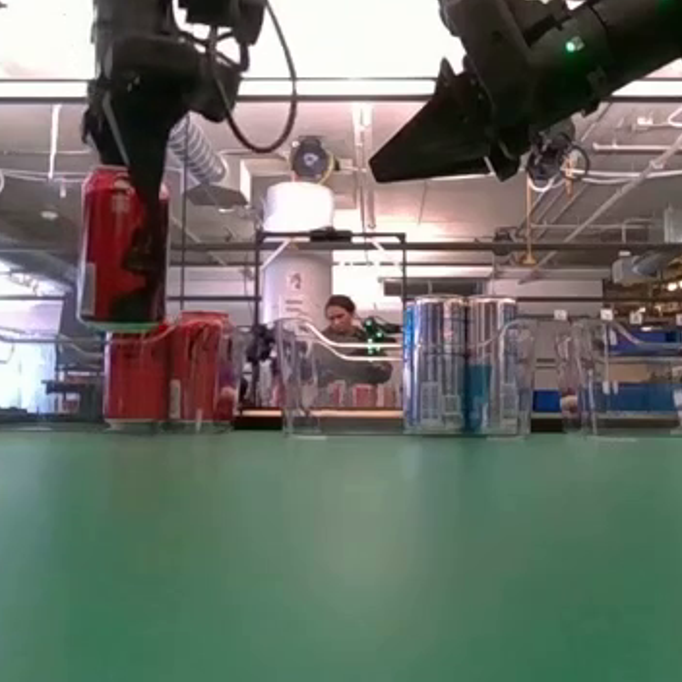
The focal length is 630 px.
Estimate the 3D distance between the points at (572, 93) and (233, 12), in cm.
29.8
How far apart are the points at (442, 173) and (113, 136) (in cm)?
28.8
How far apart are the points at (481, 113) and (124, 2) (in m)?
0.298
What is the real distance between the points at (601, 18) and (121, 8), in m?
0.344
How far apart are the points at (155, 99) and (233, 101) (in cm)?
8.6
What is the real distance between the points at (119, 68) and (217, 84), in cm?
11.0
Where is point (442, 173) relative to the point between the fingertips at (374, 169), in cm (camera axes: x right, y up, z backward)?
4.5, -0.1, -0.6
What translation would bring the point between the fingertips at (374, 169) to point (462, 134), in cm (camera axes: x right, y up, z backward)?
5.2, 1.1, 3.8
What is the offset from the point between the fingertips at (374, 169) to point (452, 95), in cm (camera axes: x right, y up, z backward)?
4.6, 3.4, 3.9
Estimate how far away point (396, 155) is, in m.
0.399
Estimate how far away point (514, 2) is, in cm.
37.3
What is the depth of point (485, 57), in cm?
31.0
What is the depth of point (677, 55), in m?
0.376
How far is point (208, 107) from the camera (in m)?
0.539
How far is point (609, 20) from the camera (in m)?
0.360
